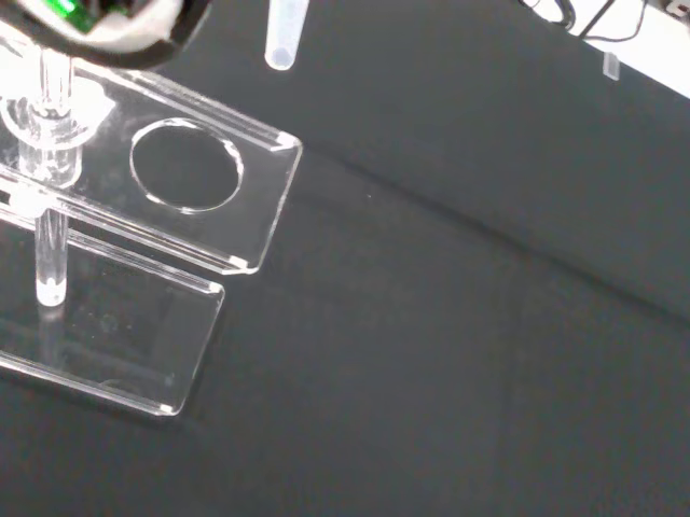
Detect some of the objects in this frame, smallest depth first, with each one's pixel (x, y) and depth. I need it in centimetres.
translucent plastic tube: [51, 102]; 25.6 cm
clear acrylic rack: [126, 196]; 26.5 cm

